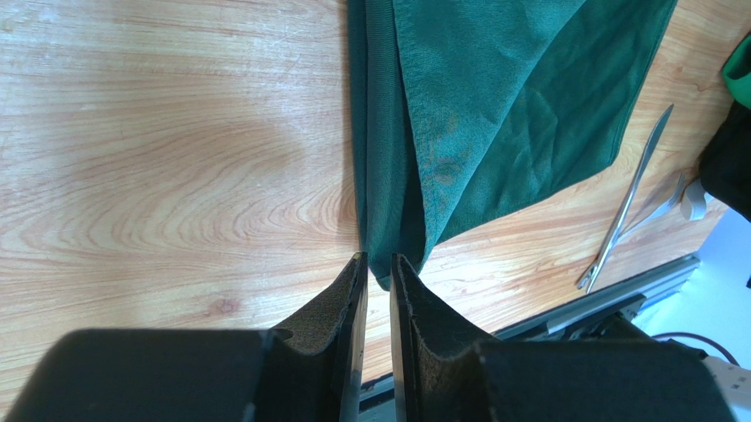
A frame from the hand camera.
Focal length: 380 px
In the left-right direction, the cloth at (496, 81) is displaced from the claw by 6.0 cm to the right.
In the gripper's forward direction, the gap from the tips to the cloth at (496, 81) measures 9.9 cm.
